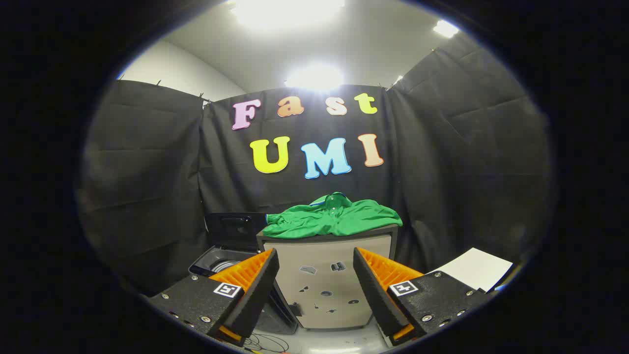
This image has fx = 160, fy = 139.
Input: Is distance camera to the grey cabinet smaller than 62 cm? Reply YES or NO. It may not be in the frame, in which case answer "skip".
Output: YES
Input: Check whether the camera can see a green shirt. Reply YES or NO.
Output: YES
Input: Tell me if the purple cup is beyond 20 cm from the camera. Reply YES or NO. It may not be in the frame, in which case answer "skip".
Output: skip
